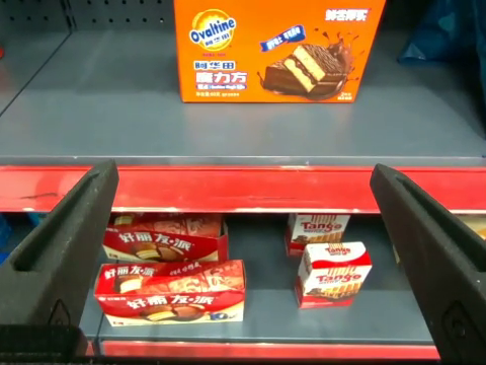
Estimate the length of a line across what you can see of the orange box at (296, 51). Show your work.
True size ≈ 17.4 cm
Endpoints: (177, 51), (369, 51)
Apparent size = 369 − 177 = 192 px
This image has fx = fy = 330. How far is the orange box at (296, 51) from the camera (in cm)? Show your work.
Depth = focal length × true size ÷ apparent size = 330 × 17.4 ÷ 192 = 29.9 cm
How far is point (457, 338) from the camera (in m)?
0.077
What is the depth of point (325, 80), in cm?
32.1
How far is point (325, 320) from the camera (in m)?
0.591
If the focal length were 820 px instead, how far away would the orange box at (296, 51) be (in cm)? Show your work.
Depth = focal length × true size ÷ apparent size = 820 × 17.4 ÷ 192 = 74.3 cm
